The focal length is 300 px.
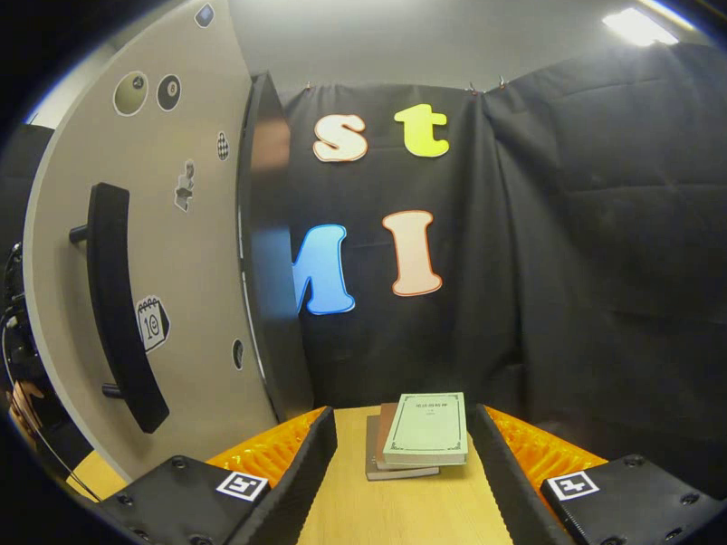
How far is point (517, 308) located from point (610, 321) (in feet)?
0.98

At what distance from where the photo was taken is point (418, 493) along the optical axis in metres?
0.39

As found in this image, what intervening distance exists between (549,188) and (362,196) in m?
0.54

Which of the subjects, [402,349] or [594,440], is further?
[402,349]

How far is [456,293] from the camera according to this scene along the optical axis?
857 mm

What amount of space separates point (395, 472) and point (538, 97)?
3.970 ft

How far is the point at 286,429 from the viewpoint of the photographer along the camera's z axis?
11.4 centimetres

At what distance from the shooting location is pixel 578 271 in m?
0.58

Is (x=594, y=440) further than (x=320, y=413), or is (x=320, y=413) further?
(x=594, y=440)

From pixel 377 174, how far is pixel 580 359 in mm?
830

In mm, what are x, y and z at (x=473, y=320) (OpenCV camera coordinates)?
(337, 164, 830)

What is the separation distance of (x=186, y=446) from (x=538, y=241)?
84.8 cm

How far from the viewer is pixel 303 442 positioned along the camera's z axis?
0.10 meters

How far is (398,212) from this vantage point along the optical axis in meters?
0.85

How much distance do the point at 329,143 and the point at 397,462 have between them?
3.133 feet

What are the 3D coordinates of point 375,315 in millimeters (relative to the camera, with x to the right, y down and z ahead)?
(33, 141, 833)

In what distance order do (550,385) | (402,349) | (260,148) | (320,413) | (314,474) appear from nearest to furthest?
(314,474) → (320,413) → (260,148) → (550,385) → (402,349)

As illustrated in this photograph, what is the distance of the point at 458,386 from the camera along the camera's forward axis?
0.83 metres

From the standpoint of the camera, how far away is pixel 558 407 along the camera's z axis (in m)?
0.57

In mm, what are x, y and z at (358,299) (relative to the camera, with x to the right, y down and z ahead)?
(-14, 87, 830)

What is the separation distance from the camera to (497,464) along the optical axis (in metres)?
0.08

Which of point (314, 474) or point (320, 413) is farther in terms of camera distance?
point (320, 413)

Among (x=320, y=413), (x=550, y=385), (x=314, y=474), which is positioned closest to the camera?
(x=314, y=474)
